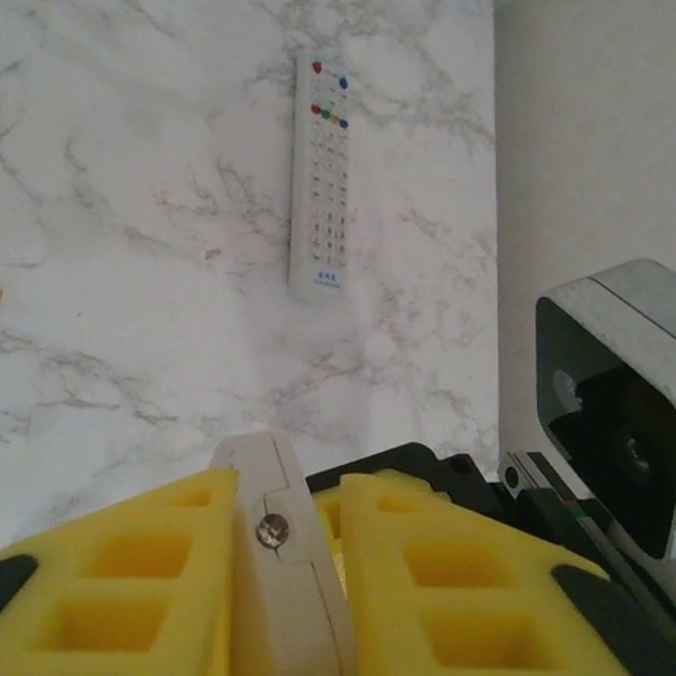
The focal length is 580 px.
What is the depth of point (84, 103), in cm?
30.6
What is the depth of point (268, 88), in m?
0.41
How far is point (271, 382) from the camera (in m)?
0.40
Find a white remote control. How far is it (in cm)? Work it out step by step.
Location: (319, 145)
Endpoints: (318, 299), (321, 56)
Apparent size = sqrt((321 - 318)**2 + (299 - 56)**2) = 243 px
Physical size ~ 18.1 cm
Depth = focal length * physical size / apparent size = 580 * 18.1 / 243 = 43.2 cm
